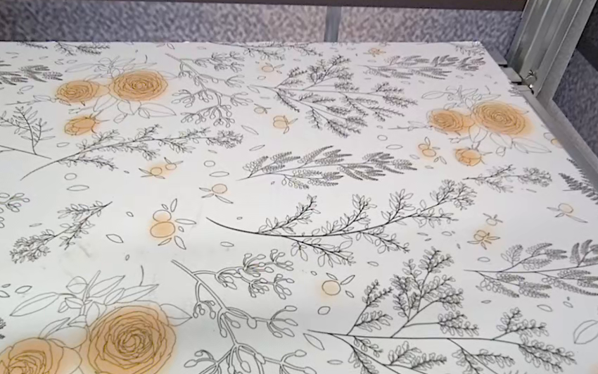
### What distance separates the spot at (19, 282) from the camera? Roughly is fine.
Depth: 21 centimetres.

### Distance from the spot at (69, 61) to the spot at (559, 277)? Roughly is fine.
Roughly 35 centimetres in a straight line.

### From the viewpoint of this shot, is the spot at (582, 340) under 10 centimetres away? Answer yes or no.
no

### How far is the spot at (19, 282) located from the spot at (290, 136)? Roughly is fine.
That's roughly 17 centimetres.

### How much distance separates the camera from the spot at (69, 61)? Roughly is fine.
36 centimetres or so.

### closest to cam between the spot at (290, 136) and the spot at (240, 10)?
The spot at (290, 136), by the look of it.

### how far away is the spot at (559, 277) from the camera in this shot
Roughly is fine.
It's 24 centimetres away.

### Camera-to-spot at (51, 133) range? Roughly is fine.
Depth: 30 centimetres.

